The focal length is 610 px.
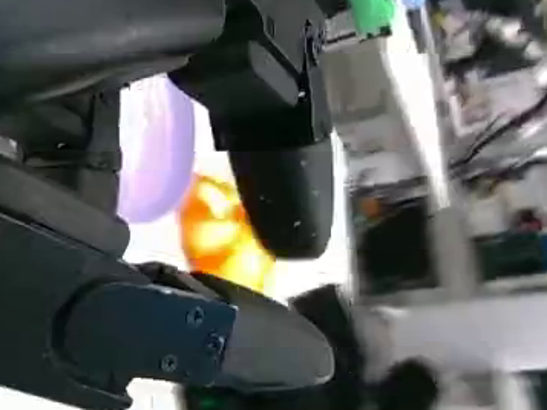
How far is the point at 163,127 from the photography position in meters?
0.436

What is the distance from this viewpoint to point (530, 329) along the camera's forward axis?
9.499 feet

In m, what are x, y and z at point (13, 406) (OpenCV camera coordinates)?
(-0.118, 0.092, 0.266)

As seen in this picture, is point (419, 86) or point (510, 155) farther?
point (510, 155)

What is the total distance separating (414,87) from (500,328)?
1.920 meters

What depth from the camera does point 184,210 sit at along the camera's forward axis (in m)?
0.430

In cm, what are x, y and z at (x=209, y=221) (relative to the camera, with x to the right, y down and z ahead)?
(-4.6, 1.1, 42.9)

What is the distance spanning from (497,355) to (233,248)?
9.284 feet

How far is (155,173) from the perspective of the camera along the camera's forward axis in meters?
0.412

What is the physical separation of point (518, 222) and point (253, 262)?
4229 mm

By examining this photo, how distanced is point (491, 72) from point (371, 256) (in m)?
0.986

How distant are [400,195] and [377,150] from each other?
244 mm

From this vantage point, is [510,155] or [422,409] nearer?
[422,409]

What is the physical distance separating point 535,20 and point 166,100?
244.1cm

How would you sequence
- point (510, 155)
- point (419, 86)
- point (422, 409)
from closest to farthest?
1. point (422, 409)
2. point (419, 86)
3. point (510, 155)

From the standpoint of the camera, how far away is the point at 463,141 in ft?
8.621

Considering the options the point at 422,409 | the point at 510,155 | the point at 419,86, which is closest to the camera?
the point at 422,409

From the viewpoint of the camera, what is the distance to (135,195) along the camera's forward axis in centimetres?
38.6

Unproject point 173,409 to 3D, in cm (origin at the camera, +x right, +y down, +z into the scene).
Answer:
(-6.4, 13.2, 38.5)

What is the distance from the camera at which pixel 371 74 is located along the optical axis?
10.263 ft

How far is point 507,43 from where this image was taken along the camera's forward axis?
2317 mm

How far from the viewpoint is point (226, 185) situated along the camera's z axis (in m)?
0.458
